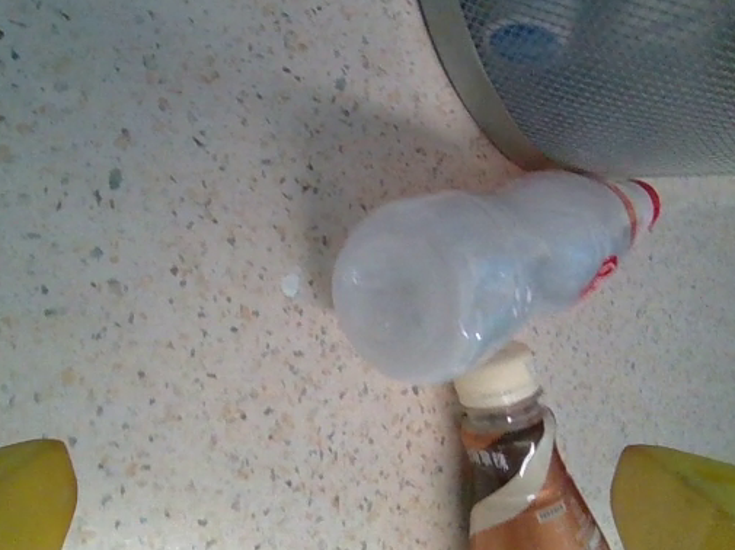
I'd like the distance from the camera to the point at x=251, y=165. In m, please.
Around 0.171 m.
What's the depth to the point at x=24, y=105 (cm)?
That's 12.9 cm.
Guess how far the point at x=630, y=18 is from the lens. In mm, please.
Approximately 171 mm.
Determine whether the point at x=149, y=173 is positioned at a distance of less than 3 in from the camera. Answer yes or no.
no
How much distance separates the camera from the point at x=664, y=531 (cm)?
Somewhere near 8.3 cm.
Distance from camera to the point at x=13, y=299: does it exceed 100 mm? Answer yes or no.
yes
